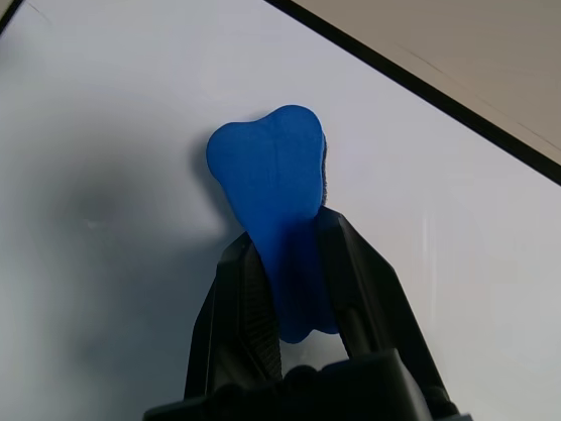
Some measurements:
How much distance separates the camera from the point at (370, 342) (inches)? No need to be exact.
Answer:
3 in
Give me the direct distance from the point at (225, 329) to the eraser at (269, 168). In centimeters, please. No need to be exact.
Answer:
6 cm
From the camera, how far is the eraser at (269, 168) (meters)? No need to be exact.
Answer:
0.13 m
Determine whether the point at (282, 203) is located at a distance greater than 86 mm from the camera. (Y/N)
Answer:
Y
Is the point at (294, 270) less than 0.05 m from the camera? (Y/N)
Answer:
N
